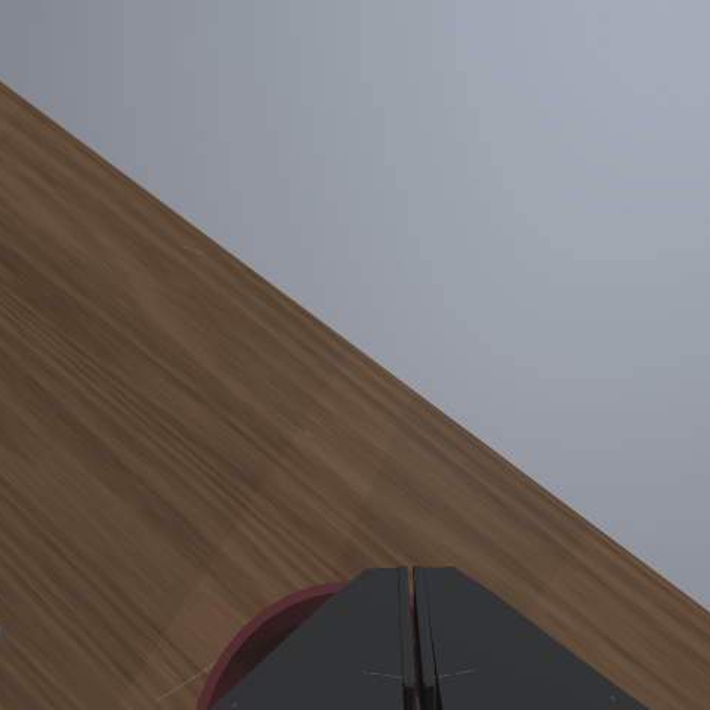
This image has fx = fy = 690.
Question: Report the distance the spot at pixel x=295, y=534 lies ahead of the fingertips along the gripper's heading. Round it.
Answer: Around 17 cm forward.

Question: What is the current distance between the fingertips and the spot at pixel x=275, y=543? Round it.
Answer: Looks like 19 cm.

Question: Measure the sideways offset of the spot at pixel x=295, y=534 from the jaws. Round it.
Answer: 4 cm to the left, roughly.

